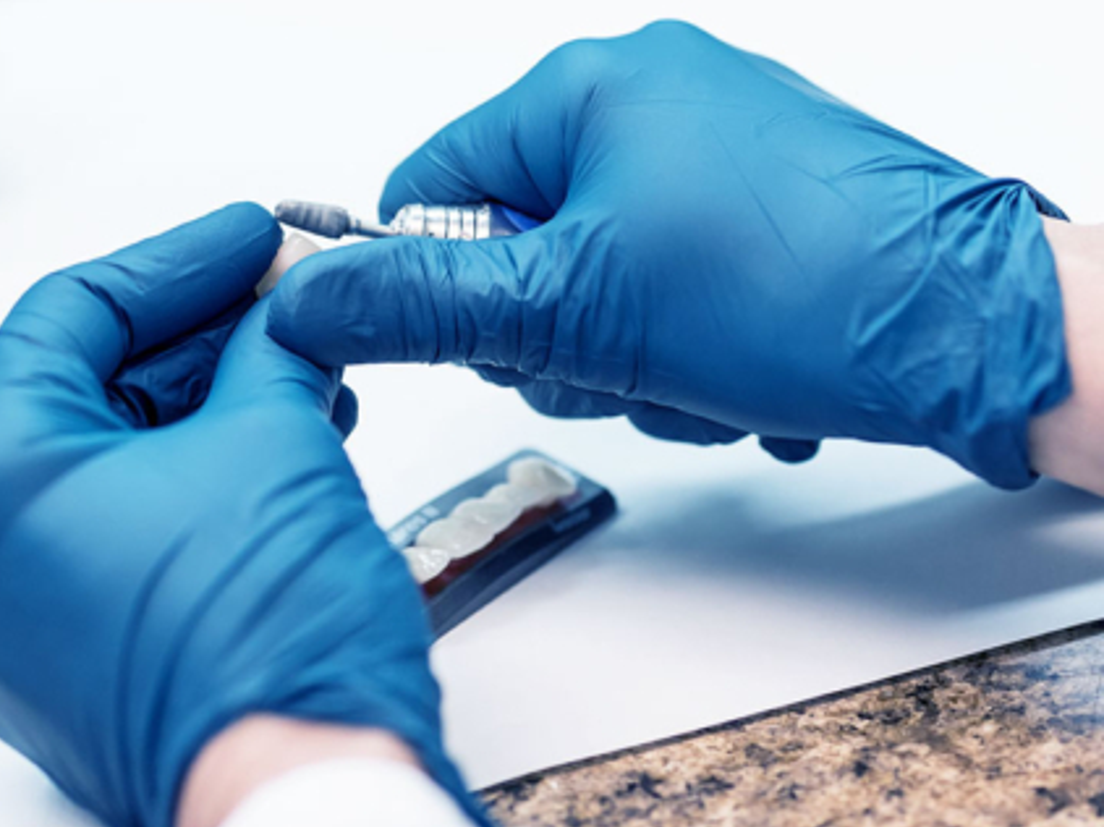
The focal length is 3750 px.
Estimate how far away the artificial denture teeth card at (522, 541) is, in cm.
93.9
